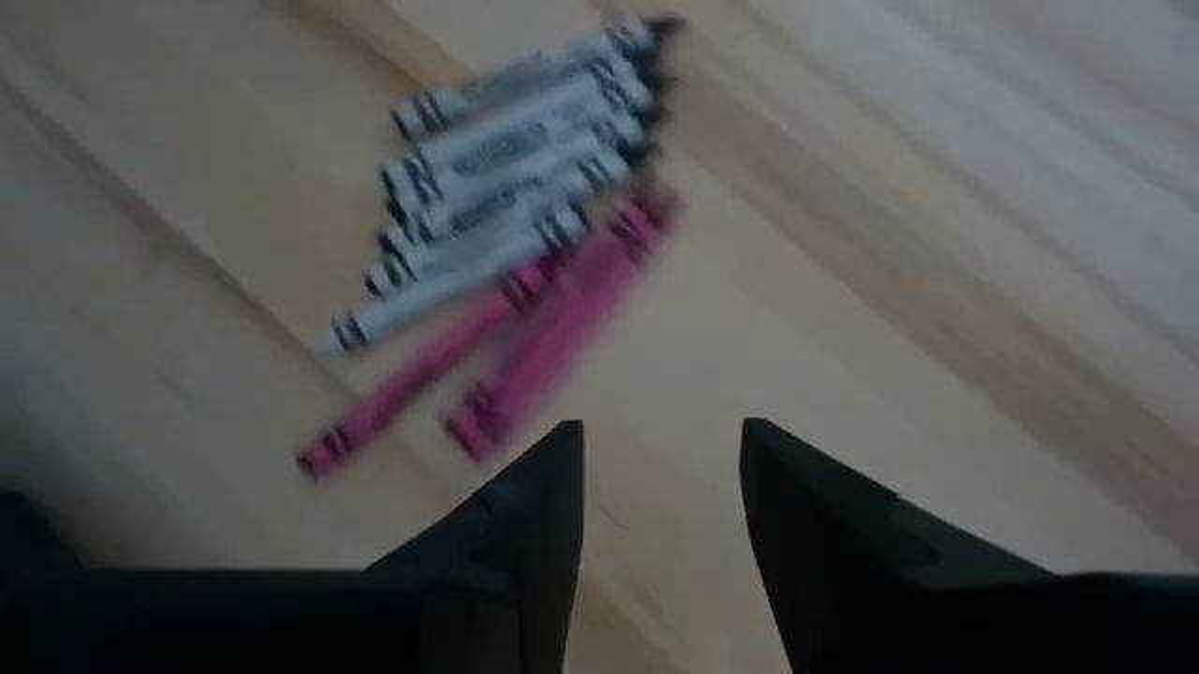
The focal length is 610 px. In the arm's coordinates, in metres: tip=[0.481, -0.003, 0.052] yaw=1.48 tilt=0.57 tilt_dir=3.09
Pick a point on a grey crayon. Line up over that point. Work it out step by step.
Grey crayon: at (559, 227)
Spot straight below the gripper: (650, 452)
Gap right in the picture: about -0.026 m
Gap up in the picture: about 0.061 m
Picture right, in the arm's axes = (cos(yaw), sin(yaw)) = (cos(1.48), sin(1.48)) = (0.091, 0.996)
Picture up, in the arm's axes = (-sin(yaw), cos(yaw)) = (-0.996, 0.091)
Move = gap right * picture right + gap up * picture up = -0.026 * (0.091, 0.996) + 0.061 * (-0.996, 0.091) = (-0.063, -0.020) m
New position = tip + move = (0.481, -0.003) + (-0.063, -0.020) = (0.418, -0.023) m
Distance to move = sqrt((-0.063)^2 + (-0.020)^2) = 0.066 m
Already lined up (within 0.02 m)? 0.066 >= 0.02, so no
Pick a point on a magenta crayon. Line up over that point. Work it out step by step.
Magenta crayon: at (527, 283)
Spot straight below the gripper: (650, 452)
Gap right in the picture: about -0.034 m
Gap up in the picture: about 0.045 m
Picture right, in the arm's axes = (cos(yaw), sin(yaw)) = (cos(1.48), sin(1.48)) = (0.091, 0.996)
Picture up, in the arm's axes = (-sin(yaw), cos(yaw)) = (-0.996, 0.091)
Move = gap right * picture right + gap up * picture up = -0.034 * (0.091, 0.996) + 0.045 * (-0.996, 0.091) = (-0.048, -0.030) m
New position = tip + move = (0.481, -0.003) + (-0.048, -0.030) = (0.433, -0.033) m
Distance to move = sqrt((-0.048)^2 + (-0.030)^2) = 0.057 m
Already lined up (within 0.02 m)? 0.057 >= 0.02, so no
